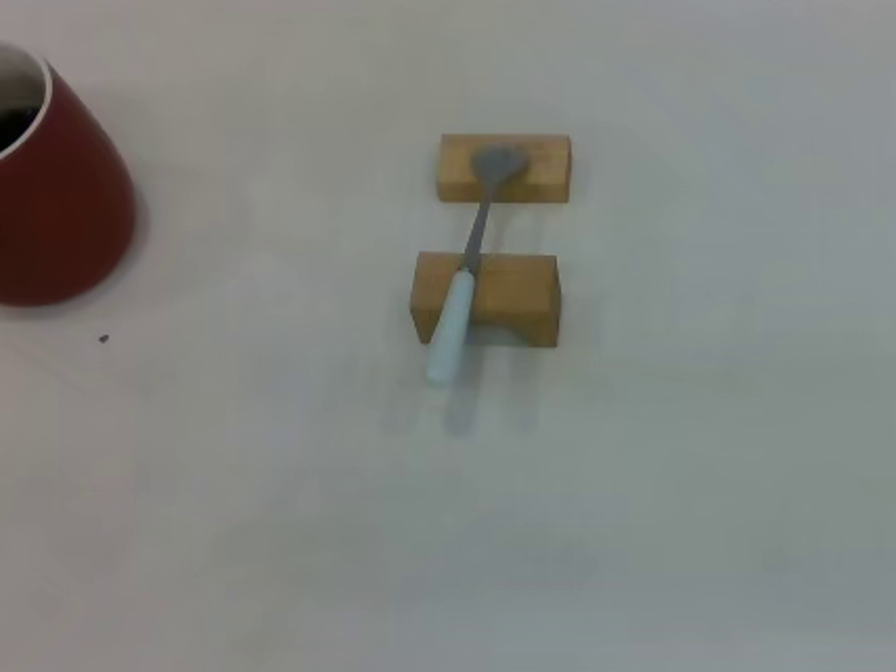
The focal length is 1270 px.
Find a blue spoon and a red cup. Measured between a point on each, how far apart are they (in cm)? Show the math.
Blue spoon: pixel (465, 287), depth ≈ 52.7 cm
Red cup: pixel (34, 206), depth ≈ 53.2 cm
Gap across the image ≈ 18.1 cm
Depth gap = 53.2 - 52.7 = 0.5 cm
Straight-line distance = √(gap across the image² + depth gap²) = √(18.1² + 0.5²) = 18.1 cm
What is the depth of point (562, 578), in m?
0.506
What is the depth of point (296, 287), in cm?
58.1
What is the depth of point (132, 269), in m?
0.588
